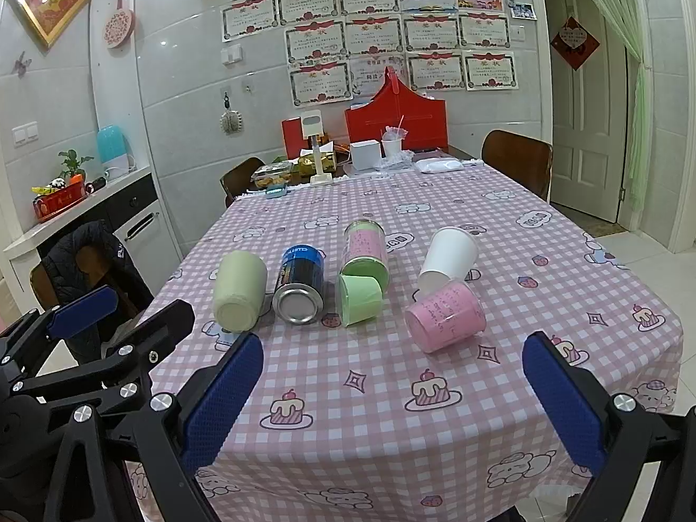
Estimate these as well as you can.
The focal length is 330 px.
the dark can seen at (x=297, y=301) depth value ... 38.1 cm
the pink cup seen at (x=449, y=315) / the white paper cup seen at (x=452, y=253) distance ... 11.6 cm
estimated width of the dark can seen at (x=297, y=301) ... 5.9 cm
